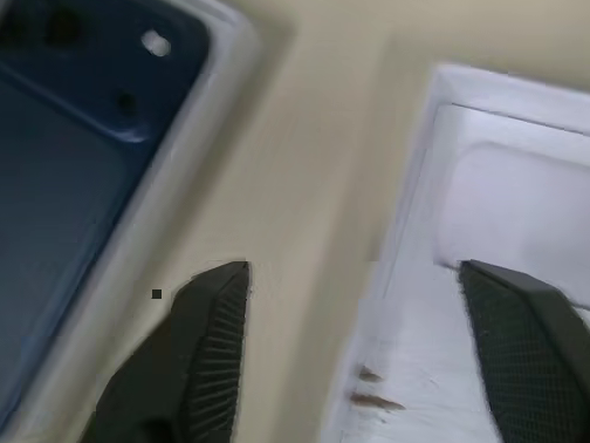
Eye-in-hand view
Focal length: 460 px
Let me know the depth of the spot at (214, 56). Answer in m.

~0.16 m

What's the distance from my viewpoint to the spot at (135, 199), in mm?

~153 mm

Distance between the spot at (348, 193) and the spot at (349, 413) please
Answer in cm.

~7 cm

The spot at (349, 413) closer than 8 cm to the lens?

no

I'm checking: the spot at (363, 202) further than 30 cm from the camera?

no

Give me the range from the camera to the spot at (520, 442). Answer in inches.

~3 in

